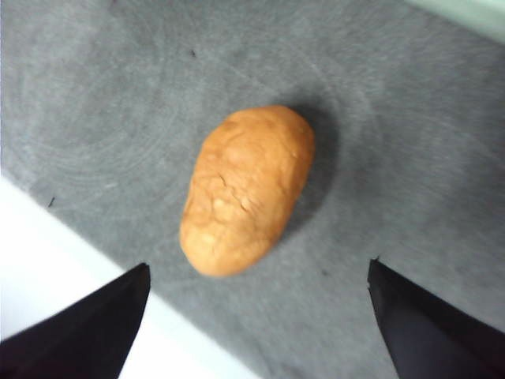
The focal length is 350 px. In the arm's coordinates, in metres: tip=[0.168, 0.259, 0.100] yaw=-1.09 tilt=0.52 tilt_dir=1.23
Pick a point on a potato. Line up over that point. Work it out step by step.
Potato: pixel (246, 190)
Spot straight below the gripper: (310, 242)
Gap right in the image ~ -0.019 m
Gap up in the image ~ 0.029 m
Image right, in the arm's axes = (cos(yaw), sin(yaw)) = (cos(-1.09), sin(-1.09)) = (0.462, -0.887)
Image up, in the arm's axes = (-sin(yaw), cos(yaw)) = (0.887, 0.462)
Move = gap right * image right + gap up * image up = -0.019 * (0.462, -0.887) + 0.029 * (0.887, 0.462) = (0.017, 0.030) m
Target = tip + move = (0.168, 0.259) + (0.017, 0.030) = (0.185, 0.289) m
Distance to move = sqrt(0.017**2 + 0.030**2) = 0.034 m
Lined up to begin with (within 0.02 m)? 0.034 >= 0.02, so no
